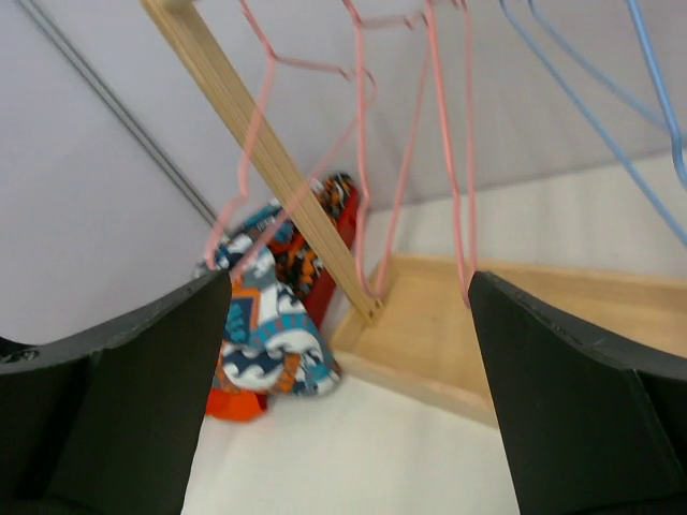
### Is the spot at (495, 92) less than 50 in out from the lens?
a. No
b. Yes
b.

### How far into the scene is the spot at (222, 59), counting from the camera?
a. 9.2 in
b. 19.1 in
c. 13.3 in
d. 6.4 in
b.

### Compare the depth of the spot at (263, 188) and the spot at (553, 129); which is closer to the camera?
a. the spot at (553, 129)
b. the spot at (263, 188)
a.

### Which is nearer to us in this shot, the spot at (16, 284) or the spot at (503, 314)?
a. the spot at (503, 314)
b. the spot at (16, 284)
a.

